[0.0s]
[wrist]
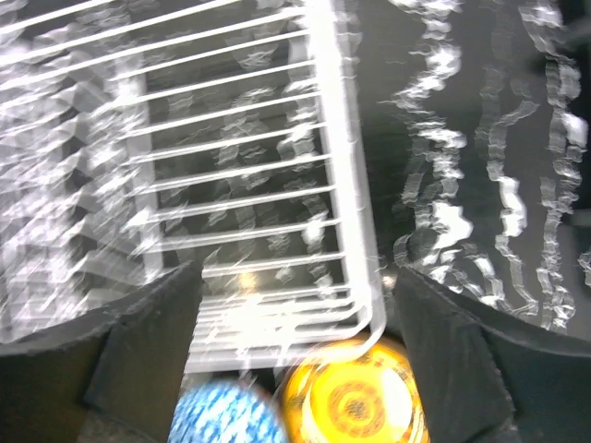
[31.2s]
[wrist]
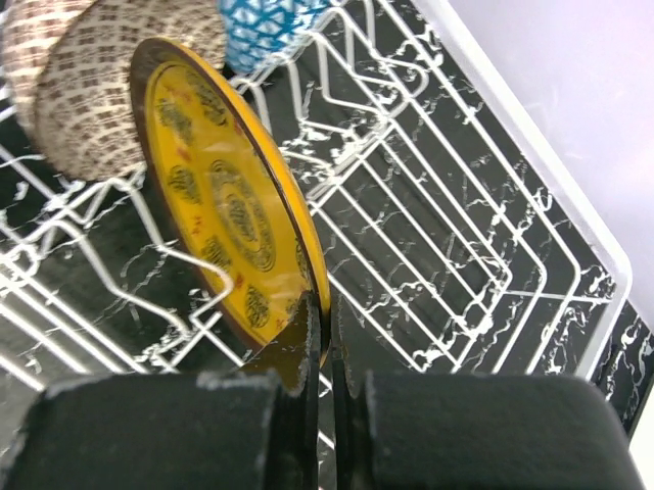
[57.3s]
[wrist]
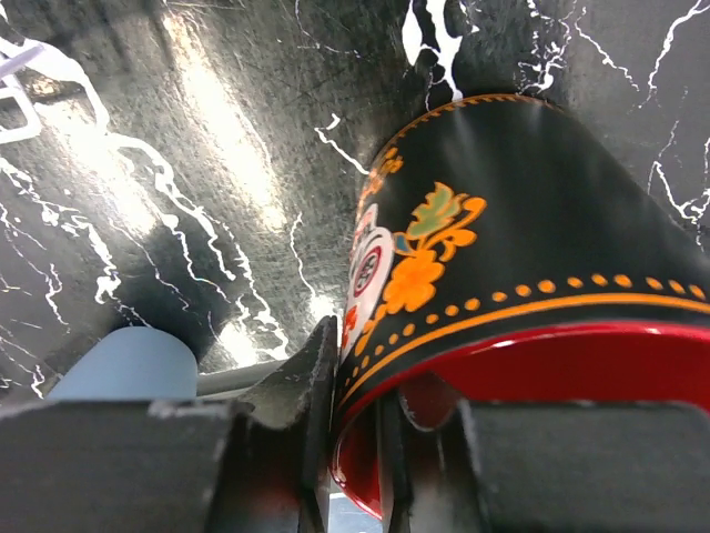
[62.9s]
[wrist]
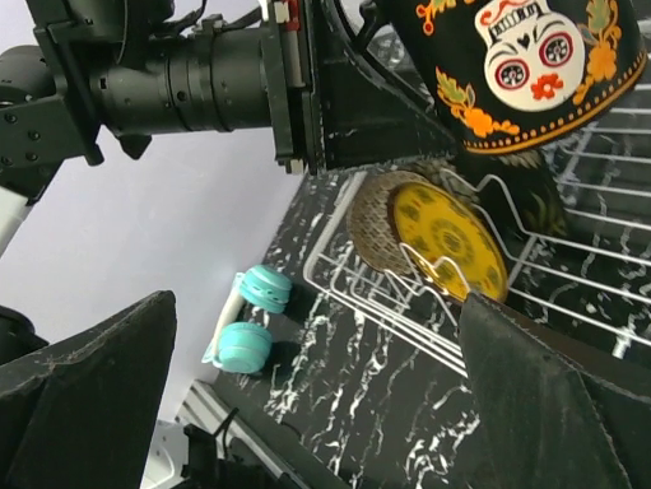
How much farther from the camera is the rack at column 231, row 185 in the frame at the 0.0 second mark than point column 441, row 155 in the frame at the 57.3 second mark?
0.248m.
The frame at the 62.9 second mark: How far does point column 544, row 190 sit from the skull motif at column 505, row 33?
Around 0.258m.
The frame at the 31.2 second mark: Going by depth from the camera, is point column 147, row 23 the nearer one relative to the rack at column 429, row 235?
Yes.
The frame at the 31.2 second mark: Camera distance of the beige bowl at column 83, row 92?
Around 0.226m.
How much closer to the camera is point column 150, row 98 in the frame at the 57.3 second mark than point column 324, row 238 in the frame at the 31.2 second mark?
0.172m.
